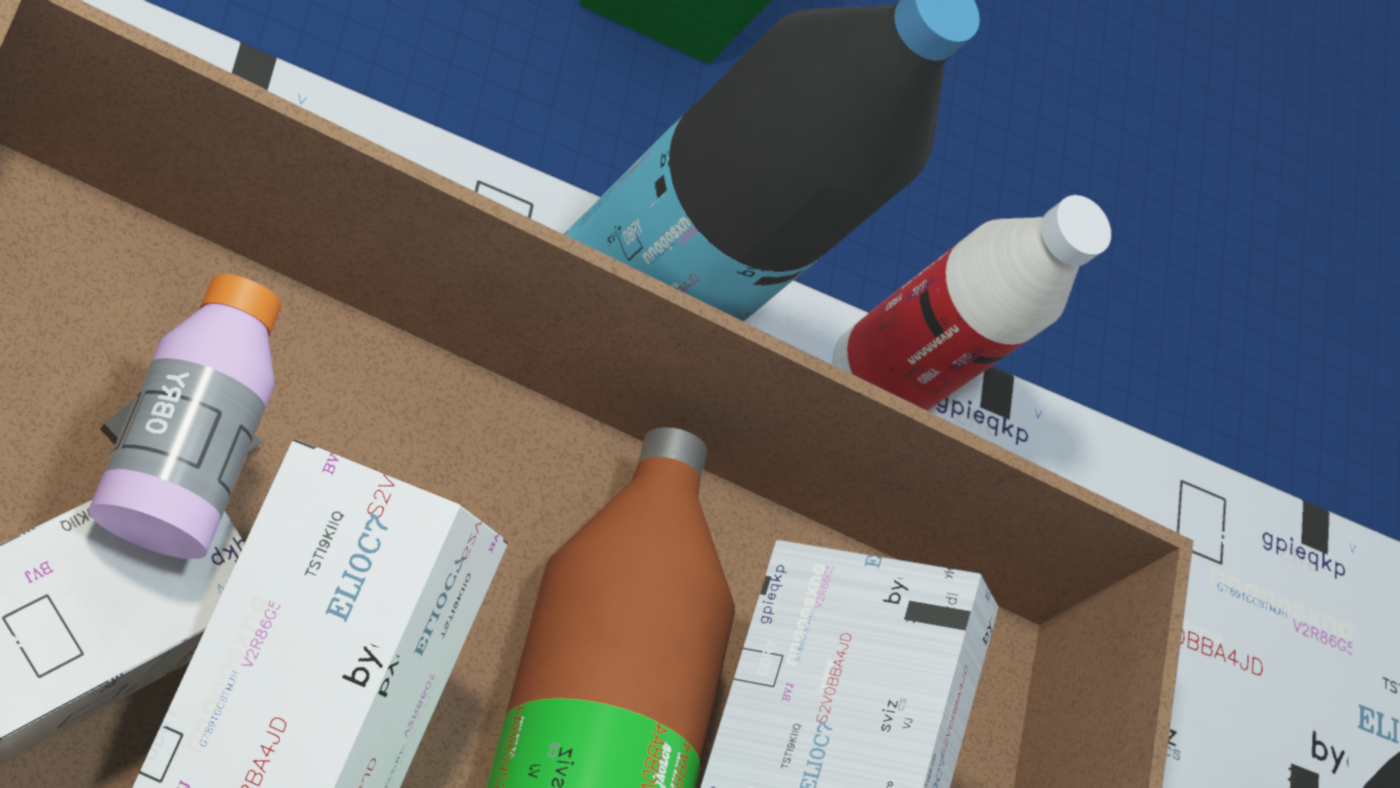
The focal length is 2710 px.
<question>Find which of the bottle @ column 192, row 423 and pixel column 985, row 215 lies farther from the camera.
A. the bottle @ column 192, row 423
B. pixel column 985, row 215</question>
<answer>B.</answer>
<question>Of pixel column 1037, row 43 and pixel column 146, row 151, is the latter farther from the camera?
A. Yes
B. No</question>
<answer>B.</answer>
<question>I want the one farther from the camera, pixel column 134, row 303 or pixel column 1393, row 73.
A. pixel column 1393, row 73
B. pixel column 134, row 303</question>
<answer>A.</answer>
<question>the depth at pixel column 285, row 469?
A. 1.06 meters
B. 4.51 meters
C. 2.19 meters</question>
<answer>A.</answer>
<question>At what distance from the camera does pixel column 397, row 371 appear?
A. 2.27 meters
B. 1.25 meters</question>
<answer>B.</answer>
